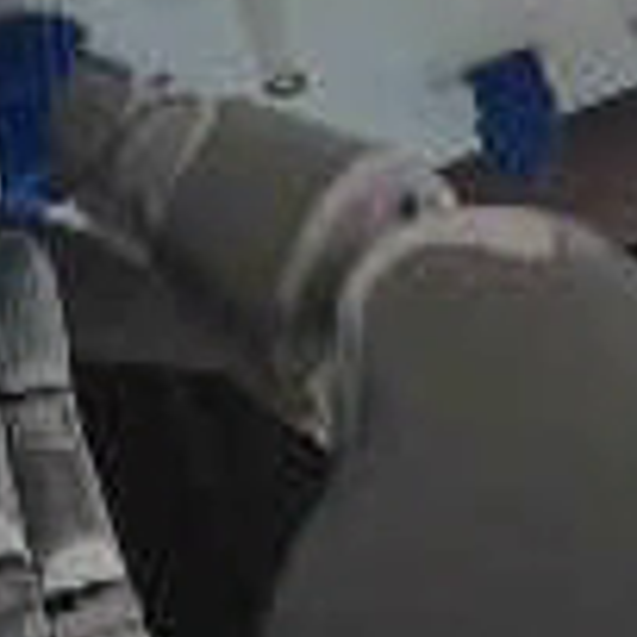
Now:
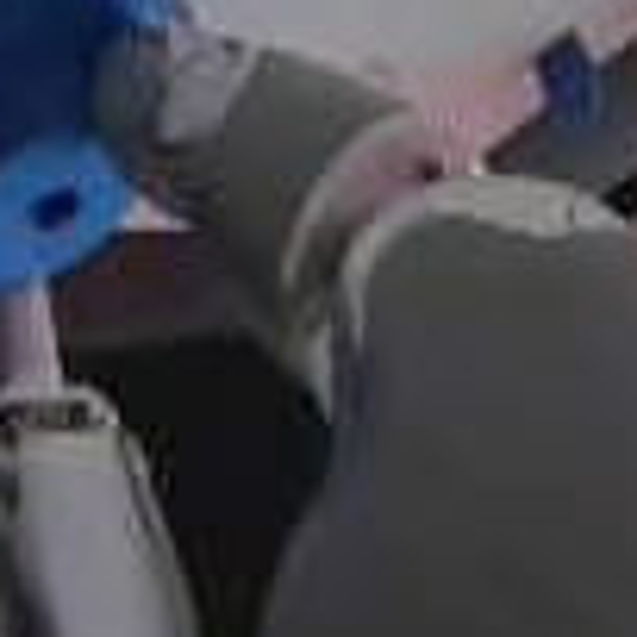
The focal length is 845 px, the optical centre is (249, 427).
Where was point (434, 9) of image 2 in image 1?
out of view
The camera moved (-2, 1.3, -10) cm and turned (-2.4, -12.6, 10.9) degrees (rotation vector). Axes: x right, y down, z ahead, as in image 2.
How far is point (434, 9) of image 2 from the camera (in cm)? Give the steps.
Match in image 1: out of view, so can't triangulate
Estimated depth: about 21.0 cm
